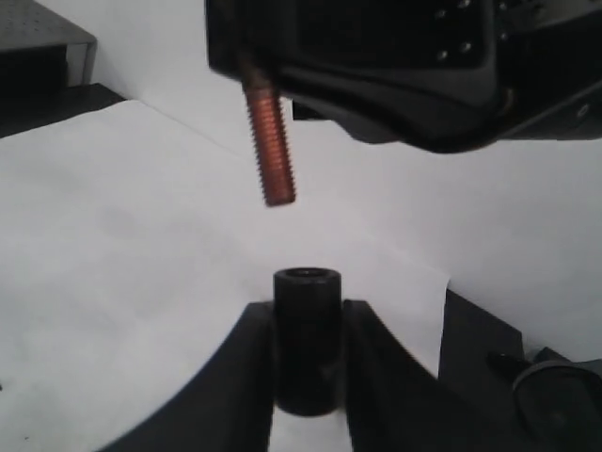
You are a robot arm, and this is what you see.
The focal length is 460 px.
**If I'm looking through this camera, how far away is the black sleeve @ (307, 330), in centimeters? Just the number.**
10.7

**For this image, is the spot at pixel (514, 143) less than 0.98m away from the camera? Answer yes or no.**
yes

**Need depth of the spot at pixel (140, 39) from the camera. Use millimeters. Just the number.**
716

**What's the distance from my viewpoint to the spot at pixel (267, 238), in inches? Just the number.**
23.8

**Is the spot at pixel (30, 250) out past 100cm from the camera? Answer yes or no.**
no

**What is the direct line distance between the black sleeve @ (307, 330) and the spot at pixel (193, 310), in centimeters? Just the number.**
38.3

